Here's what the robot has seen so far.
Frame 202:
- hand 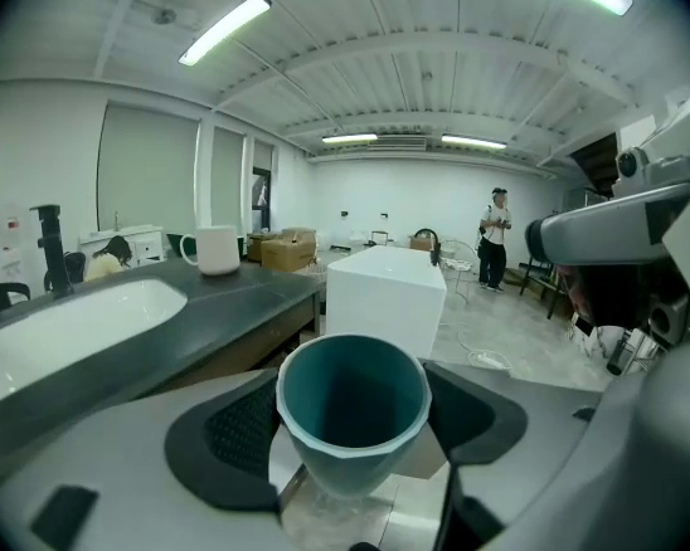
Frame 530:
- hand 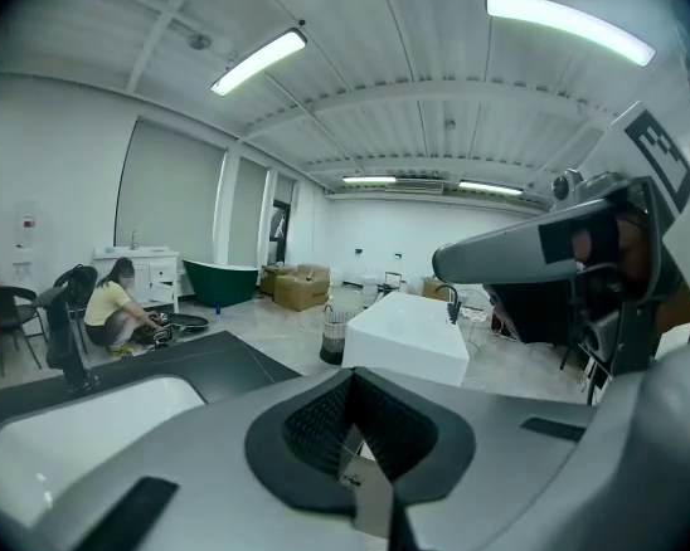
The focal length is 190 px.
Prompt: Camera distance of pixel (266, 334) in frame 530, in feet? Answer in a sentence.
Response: The distance from the camera to pixel (266, 334) in frame 530 is 6.5 feet.

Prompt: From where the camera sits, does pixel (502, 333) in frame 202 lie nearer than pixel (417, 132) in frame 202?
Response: yes

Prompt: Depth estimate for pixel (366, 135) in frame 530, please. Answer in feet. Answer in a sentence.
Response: Pixel (366, 135) in frame 530 appears at a camera distance of 8.7 feet.

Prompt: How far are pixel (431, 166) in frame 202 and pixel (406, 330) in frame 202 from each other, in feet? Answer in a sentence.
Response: The distance from pixel (431, 166) in frame 202 to pixel (406, 330) in frame 202 is 14.9 feet.

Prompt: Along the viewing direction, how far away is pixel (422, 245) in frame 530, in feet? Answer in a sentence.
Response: The distance between the camera and pixel (422, 245) in frame 530 comes out to 15.1 feet.

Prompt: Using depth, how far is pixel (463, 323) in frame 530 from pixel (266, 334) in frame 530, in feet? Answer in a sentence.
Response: Between pixel (463, 323) in frame 530 and pixel (266, 334) in frame 530, the distance is 10.5 feet.

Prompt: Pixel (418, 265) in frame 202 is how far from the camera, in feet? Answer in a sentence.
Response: The z-distance from the camera to pixel (418, 265) in frame 202 is 4.7 feet.

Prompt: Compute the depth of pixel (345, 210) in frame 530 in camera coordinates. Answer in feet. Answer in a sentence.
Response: The estimated depth of pixel (345, 210) in frame 530 from the camera is 17.6 feet.

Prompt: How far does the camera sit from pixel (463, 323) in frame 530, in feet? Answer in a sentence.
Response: Relative to the camera, pixel (463, 323) in frame 530 sits at a depth of 10.0 feet.

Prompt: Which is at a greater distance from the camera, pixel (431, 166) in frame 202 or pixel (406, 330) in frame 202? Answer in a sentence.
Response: Of pixel (431, 166) in frame 202 and pixel (406, 330) in frame 202, the more distant from the viewpoint is pixel (431, 166) in frame 202.

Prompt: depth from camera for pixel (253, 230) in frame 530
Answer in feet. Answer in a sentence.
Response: From where the picture was taken, pixel (253, 230) in frame 530 is about 11.6 feet away.

